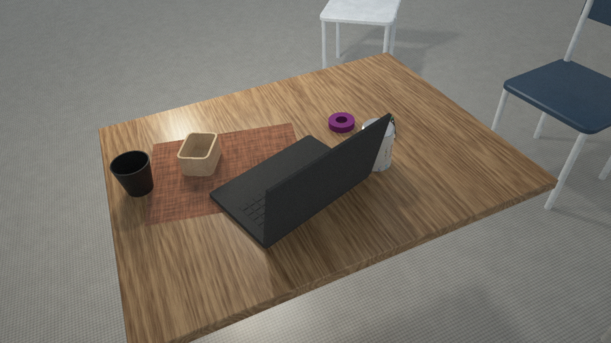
- Is it the case that the cup seen at (135, 180) lies farther from the camera than the bin seen at (200, 150)? Answer yes or no.
- no
- Depth reading at the laptop seen at (300, 186)? Round it.
- The laptop seen at (300, 186) sits 76 centimetres from the camera.
- Compare the depth of the point at (297, 96) and the point at (395, 210); which is closer to the camera?
- Weighing the point at (297, 96) against the point at (395, 210) for camera distance, the nearer is the point at (395, 210).
- Estimate the distance between the camera and the point at (303, 139). Round it.
- From the lens, the point at (303, 139) is about 109 centimetres away.
- The point at (479, 304) and the point at (148, 314): which is further from the camera?
- Out of the point at (479, 304) and the point at (148, 314), the one further from the camera is the point at (479, 304).
- how far away is the point at (459, 86) from the camera in this shot
Round it.
- The point at (459, 86) lies at roughly 273 centimetres from the camera.
- Length of the straight line joining the bin seen at (200, 150) and the point at (297, 96)? Round it.
- The distance from the bin seen at (200, 150) to the point at (297, 96) is 35 centimetres.
